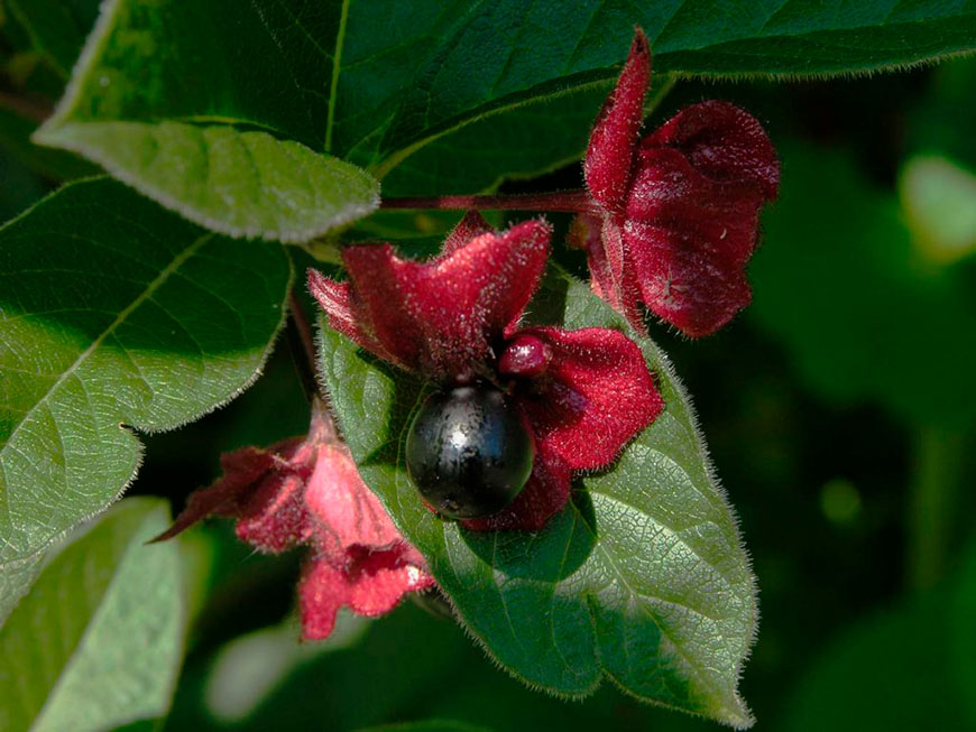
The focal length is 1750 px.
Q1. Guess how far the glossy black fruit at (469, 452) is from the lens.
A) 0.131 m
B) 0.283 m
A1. A

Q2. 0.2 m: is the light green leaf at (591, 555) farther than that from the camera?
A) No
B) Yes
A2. A

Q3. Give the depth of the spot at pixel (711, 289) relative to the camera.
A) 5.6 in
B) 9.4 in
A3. A

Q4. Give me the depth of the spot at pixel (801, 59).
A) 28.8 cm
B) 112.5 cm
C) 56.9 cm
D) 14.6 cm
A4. D

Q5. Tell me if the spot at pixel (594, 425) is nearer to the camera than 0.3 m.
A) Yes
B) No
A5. A

